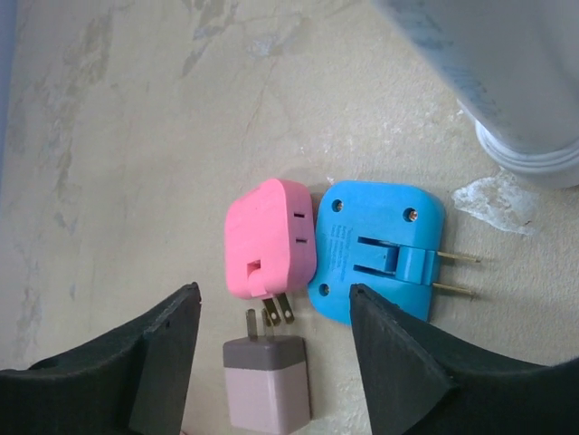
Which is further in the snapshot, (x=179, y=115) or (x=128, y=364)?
(x=179, y=115)

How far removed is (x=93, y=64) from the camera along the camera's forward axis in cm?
42.9

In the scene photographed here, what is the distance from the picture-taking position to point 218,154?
0.27m

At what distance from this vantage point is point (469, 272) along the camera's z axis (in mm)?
159

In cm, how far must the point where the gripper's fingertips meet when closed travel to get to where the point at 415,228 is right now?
6.2

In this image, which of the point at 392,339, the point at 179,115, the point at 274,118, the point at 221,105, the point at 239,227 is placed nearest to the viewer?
the point at 392,339

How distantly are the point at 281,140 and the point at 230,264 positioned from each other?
0.257ft

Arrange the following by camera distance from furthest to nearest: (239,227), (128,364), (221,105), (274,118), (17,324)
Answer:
(17,324), (221,105), (274,118), (239,227), (128,364)

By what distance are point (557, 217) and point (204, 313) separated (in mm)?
209

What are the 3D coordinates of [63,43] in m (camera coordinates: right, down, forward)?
(-0.294, -0.227, 0.502)

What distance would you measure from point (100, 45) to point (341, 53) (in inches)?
12.96

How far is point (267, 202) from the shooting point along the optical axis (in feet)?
0.65

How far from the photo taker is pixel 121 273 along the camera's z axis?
34.6 centimetres

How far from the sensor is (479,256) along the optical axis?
157 millimetres

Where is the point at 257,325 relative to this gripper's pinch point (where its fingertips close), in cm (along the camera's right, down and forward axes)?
(-1.4, 3.6, 8.3)

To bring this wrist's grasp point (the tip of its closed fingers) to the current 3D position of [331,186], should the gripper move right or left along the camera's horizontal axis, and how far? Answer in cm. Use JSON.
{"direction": "right", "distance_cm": 2.5}

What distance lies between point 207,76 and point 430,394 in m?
0.26

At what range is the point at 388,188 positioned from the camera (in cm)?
16.8

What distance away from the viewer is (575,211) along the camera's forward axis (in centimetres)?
13.9

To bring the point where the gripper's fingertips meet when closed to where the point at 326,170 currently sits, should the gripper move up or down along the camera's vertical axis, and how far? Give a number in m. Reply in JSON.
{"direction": "up", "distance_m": 0.053}

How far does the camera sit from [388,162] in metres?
0.19

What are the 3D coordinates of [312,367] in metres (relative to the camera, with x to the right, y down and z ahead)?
(0.012, 0.078, 0.204)

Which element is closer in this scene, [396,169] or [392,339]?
[392,339]

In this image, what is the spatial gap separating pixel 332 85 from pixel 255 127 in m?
0.06

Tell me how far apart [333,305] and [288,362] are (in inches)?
1.58

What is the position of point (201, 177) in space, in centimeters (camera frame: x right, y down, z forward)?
(-6.4, -2.9, 28.2)

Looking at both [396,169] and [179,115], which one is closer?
[396,169]
